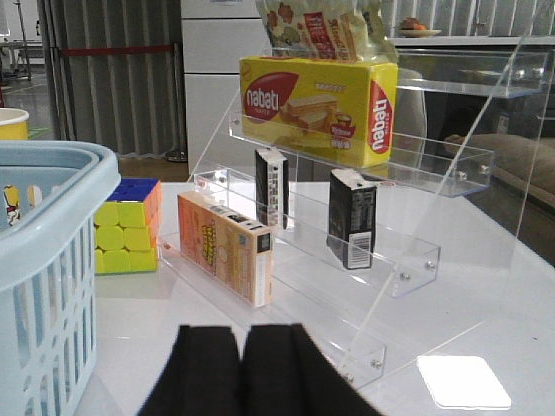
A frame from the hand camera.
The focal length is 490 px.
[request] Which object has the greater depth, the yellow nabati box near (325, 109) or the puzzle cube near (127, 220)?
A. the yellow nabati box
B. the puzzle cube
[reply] B
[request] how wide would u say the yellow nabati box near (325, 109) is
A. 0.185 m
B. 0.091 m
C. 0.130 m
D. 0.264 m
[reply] B
